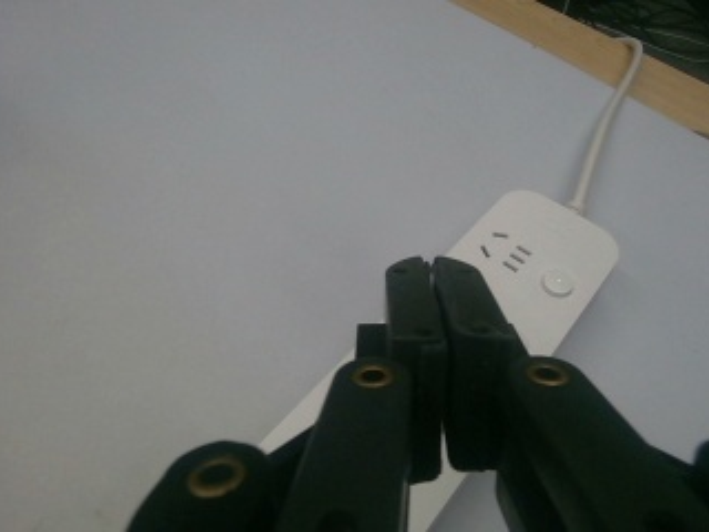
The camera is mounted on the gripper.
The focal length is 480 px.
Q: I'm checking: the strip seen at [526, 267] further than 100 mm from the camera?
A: yes
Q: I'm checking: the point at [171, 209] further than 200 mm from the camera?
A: yes
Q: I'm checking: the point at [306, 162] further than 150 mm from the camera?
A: yes
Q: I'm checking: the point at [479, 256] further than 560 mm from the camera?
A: no
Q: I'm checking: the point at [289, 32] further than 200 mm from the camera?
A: yes
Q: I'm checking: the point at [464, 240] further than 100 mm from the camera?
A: yes
